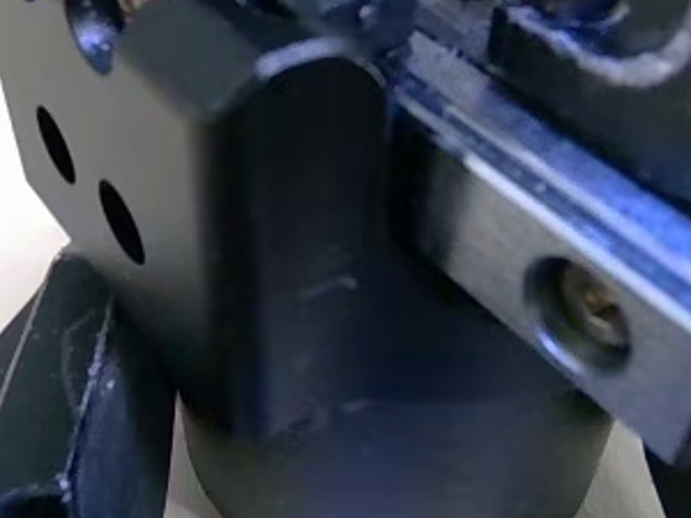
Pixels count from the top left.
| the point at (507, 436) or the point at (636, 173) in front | point at (636, 173) |
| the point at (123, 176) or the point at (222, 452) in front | point at (123, 176) |
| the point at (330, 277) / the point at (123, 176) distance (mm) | 16 |
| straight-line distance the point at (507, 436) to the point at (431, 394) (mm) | 10 |
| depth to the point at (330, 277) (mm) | 60 |
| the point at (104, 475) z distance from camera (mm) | 67 |
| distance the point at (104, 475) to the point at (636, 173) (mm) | 43 |
